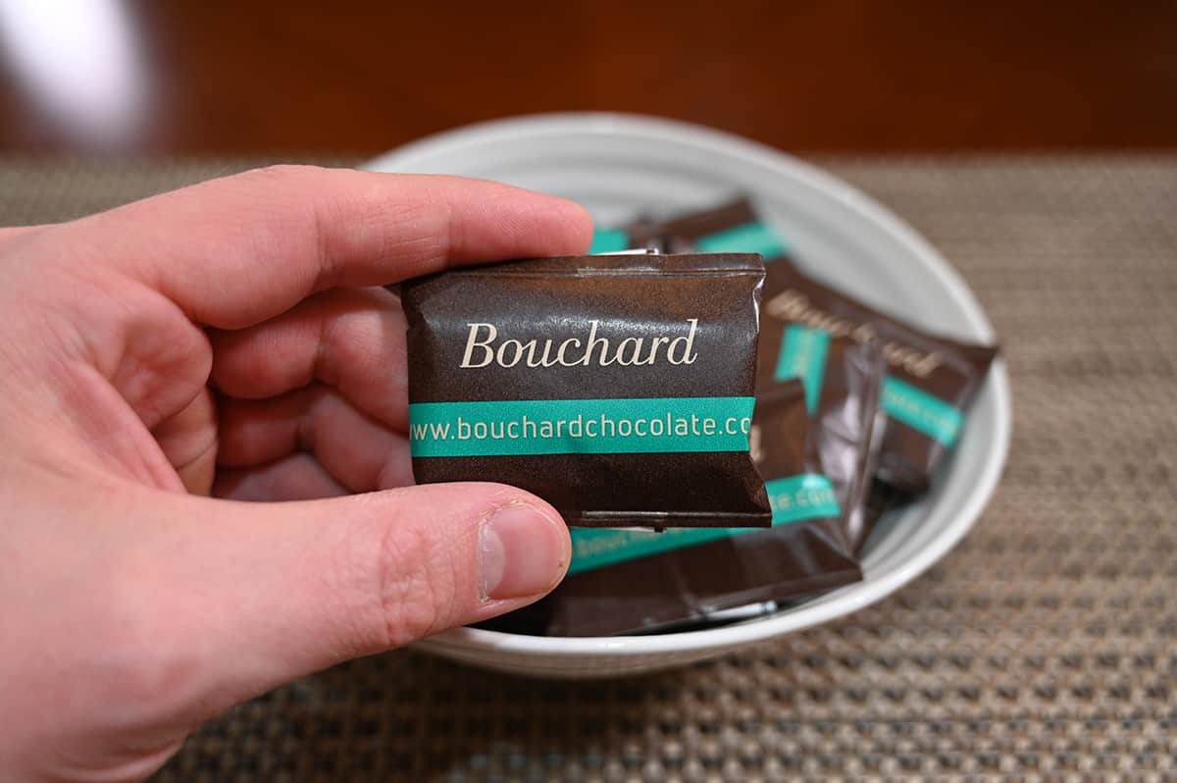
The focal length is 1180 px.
depth of the white ceramic bowl at pixel 824,249
Options: 18.7 in | 10.1 in
10.1 in
the white ceramic bowl at pixel 824,249 how wide
Options: 3.5 in | 8.2 in | 5.4 in
5.4 in
